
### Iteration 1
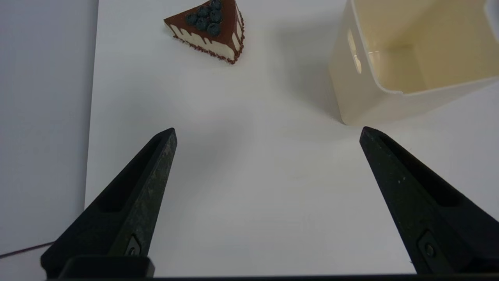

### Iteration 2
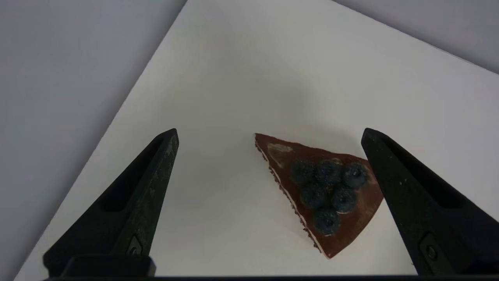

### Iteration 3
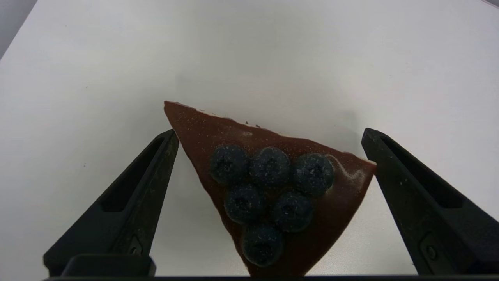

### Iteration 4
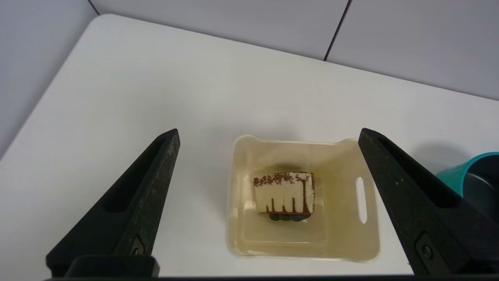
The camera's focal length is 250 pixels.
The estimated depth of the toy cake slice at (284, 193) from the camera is eleven inches.
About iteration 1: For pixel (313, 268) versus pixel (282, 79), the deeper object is pixel (282, 79).
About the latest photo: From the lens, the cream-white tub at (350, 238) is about eleven inches away.
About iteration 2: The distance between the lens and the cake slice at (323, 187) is six inches.
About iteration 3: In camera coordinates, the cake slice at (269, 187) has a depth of four inches.
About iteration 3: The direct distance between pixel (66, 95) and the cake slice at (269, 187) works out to six inches.
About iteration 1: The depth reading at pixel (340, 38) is ten inches.
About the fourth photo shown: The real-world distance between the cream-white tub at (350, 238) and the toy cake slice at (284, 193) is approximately three inches.
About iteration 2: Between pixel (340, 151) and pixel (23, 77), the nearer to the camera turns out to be pixel (23, 77).
